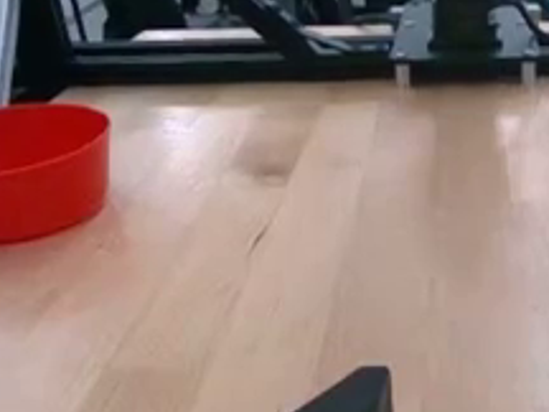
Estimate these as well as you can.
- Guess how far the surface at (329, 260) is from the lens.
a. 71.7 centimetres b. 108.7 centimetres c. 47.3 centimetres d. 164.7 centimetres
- c
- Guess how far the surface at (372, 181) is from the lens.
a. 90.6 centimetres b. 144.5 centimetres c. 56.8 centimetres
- c
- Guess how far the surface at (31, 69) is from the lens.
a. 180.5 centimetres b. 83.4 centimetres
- b
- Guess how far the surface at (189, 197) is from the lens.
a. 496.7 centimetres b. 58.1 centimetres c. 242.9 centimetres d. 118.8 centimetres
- b
